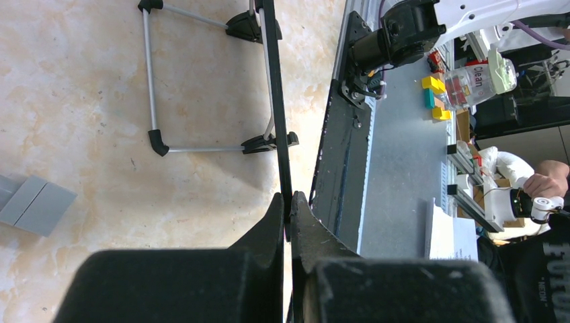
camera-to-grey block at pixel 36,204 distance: 7.3 inches
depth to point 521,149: 115.2 inches
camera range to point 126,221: 9.7 inches
